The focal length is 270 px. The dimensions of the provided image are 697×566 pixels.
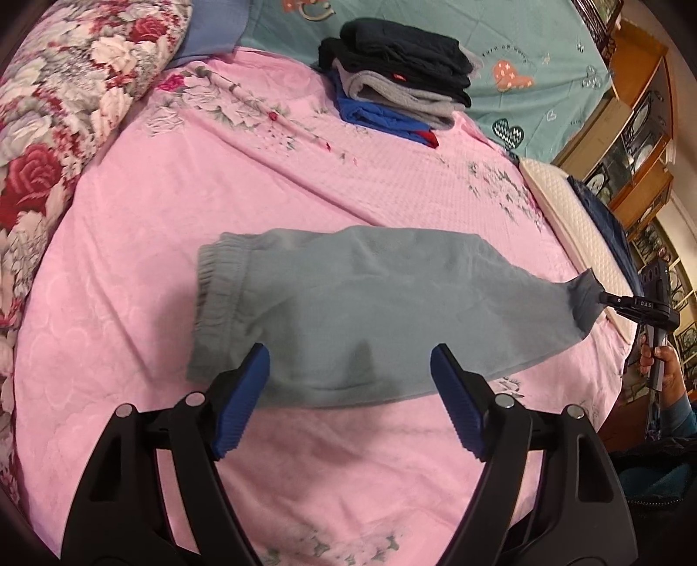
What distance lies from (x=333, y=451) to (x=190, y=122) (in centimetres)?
36.4

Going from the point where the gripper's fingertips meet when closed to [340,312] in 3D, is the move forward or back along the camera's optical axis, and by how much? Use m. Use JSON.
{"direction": "forward", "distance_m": 0.063}

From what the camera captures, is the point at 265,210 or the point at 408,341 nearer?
the point at 408,341

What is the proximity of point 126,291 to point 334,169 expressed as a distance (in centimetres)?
25.5

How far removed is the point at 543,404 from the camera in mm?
216

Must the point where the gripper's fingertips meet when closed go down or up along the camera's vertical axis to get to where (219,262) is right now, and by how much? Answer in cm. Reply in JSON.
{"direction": "up", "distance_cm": 4.3}

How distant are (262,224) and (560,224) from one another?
0.814 meters

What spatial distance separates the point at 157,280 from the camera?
6.23 inches

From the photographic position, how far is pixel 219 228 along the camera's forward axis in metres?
0.202

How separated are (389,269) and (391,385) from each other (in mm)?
100

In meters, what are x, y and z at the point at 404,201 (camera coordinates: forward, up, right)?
(0.324, 0.095, 0.071)

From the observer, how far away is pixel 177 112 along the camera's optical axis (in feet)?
0.798

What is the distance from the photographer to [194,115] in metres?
0.253

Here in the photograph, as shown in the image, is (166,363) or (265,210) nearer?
(166,363)

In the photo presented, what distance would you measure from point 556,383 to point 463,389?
29.8cm

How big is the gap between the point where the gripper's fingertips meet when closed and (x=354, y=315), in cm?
6.7

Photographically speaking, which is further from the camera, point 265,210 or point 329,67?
point 329,67

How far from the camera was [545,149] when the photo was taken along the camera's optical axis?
74.0 cm

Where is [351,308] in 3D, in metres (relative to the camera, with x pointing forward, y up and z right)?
(0.199, -0.024, 0.002)

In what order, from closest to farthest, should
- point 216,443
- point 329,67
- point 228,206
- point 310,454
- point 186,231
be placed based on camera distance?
point 216,443
point 310,454
point 186,231
point 228,206
point 329,67

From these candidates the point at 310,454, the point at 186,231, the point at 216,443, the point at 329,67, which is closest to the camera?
the point at 216,443

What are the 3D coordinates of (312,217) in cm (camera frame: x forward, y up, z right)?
(24.9, 5.7, -3.3)

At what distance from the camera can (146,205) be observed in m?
0.181

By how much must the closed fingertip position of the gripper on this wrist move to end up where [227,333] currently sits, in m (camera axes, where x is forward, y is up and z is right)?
(0.009, 0.002, -0.069)

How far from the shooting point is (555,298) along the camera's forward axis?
0.358m

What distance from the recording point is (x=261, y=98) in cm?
32.6

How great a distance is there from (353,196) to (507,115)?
29.73 inches
